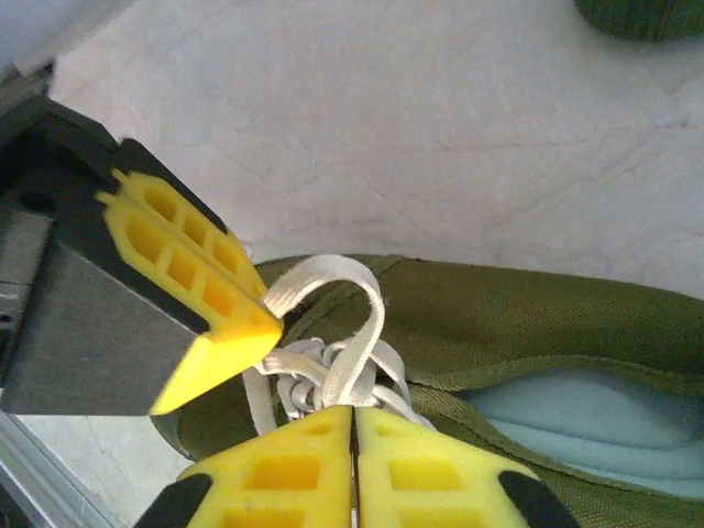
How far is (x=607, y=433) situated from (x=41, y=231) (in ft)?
0.553

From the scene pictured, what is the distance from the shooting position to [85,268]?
8.4cm

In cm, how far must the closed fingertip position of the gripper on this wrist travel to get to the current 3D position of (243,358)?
4.2

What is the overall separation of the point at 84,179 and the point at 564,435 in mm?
162

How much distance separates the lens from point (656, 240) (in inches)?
6.60

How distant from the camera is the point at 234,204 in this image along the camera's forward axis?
27.2cm

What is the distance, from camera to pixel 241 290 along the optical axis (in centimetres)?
12.4

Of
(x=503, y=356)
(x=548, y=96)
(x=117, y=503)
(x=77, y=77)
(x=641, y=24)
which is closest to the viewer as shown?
(x=503, y=356)

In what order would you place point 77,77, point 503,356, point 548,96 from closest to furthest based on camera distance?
1. point 503,356
2. point 548,96
3. point 77,77

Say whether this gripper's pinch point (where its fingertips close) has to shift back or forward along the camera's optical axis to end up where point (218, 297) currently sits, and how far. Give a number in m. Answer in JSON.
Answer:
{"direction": "forward", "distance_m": 0.025}

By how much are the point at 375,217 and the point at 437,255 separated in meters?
0.040

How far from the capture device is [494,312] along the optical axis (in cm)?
15.1

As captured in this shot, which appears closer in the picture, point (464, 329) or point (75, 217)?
point (75, 217)

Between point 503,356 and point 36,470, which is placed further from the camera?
point 36,470

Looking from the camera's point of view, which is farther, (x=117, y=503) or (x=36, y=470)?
(x=36, y=470)

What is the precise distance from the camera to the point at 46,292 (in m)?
0.087

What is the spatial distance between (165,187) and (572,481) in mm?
149

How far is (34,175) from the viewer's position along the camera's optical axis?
0.292ft

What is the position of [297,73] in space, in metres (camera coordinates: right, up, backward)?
(-0.032, 0.124, -0.277)

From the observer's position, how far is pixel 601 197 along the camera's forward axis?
18.0 centimetres

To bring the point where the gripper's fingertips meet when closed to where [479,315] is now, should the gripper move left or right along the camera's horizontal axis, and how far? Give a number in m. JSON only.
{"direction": "right", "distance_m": 0.046}

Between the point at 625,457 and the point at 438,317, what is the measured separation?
0.074 meters

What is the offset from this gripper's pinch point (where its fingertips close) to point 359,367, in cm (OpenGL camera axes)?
(0.2, 0.7, -2.4)

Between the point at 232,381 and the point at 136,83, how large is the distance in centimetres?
29.3

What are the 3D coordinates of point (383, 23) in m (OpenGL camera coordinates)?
(0.022, 0.145, -0.256)

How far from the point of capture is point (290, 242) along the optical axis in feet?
0.804

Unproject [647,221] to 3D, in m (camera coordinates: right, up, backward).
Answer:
(0.120, 0.017, -0.171)
